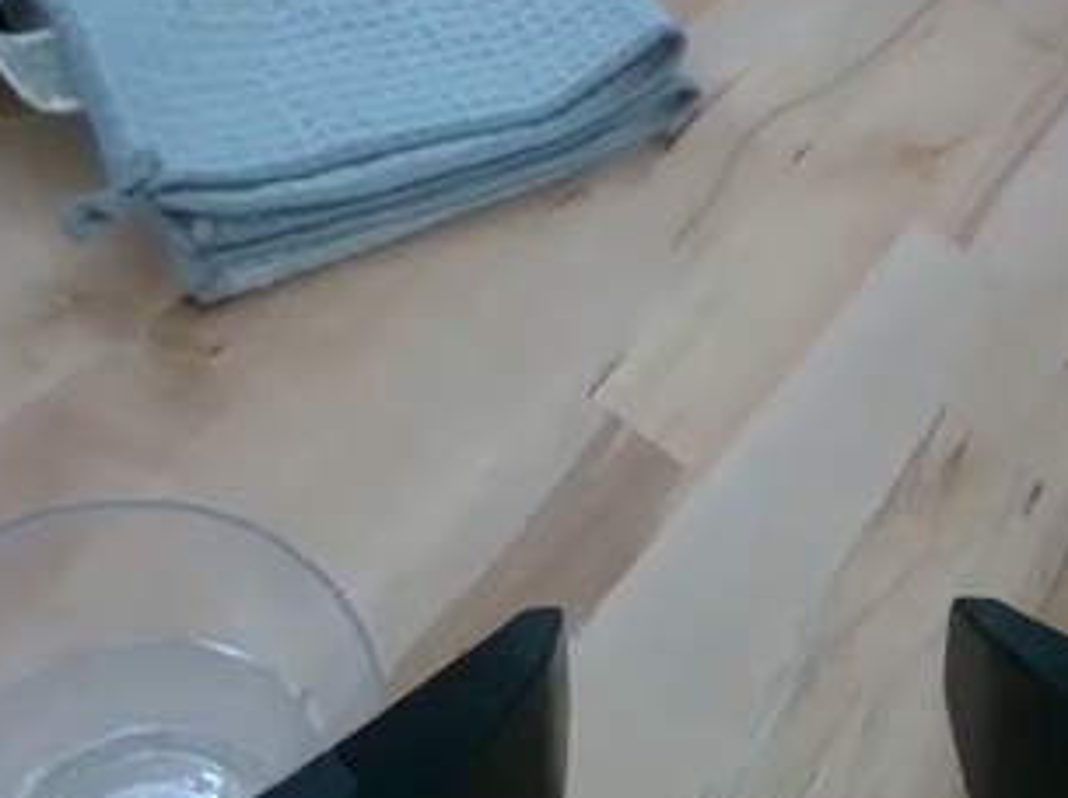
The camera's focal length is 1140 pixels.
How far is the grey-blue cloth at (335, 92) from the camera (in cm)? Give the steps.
Real span ≈ 16.8 cm
Edge pixels: (94, 142), (674, 23)
Span in pixels = sqrt((674 - 94)^2 + (142 - 23)^2) = 592 px
Depth = focal length * real span / span in pixels = 1140 * 16.8 / 592 = 32.4 cm
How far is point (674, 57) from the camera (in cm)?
34.8
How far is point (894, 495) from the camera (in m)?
0.328
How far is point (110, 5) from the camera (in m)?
0.291
